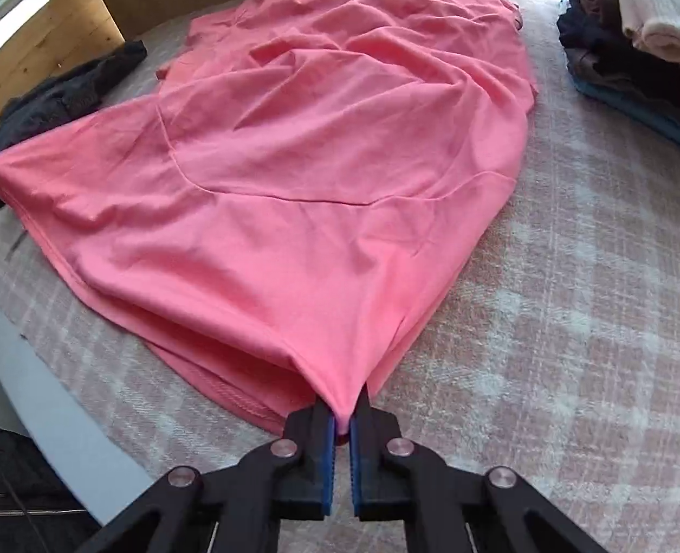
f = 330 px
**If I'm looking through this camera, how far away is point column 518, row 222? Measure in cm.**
16.5 cm, roughly.

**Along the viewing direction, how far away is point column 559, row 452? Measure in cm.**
About 11.4 cm.

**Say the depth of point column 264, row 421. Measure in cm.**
Around 15.0 cm.

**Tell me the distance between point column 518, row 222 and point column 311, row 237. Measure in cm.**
Approximately 11.4 cm.

